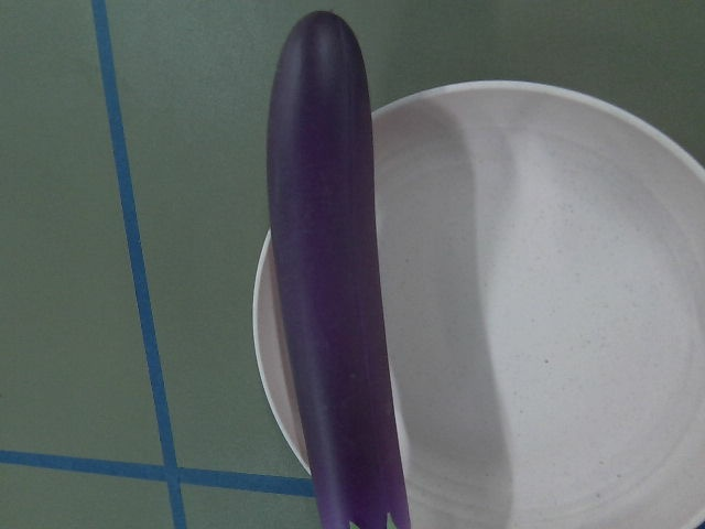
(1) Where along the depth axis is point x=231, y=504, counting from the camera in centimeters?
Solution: Around 30.3 cm.
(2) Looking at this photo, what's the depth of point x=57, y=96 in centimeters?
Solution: Around 31.8 cm.
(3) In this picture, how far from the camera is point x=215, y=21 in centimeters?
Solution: Around 26.7 cm.
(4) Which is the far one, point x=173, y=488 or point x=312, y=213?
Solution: Point x=173, y=488.
